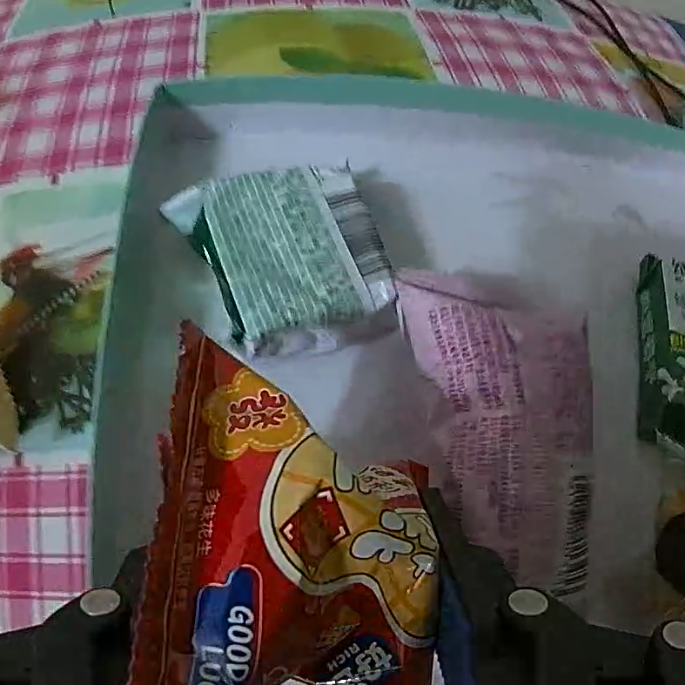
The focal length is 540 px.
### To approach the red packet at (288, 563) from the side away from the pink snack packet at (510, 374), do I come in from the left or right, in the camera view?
left

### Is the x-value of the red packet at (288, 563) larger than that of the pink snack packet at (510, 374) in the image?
no

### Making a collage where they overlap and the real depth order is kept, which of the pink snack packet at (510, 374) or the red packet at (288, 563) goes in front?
the red packet

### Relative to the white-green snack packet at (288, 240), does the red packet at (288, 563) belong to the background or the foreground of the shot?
the foreground

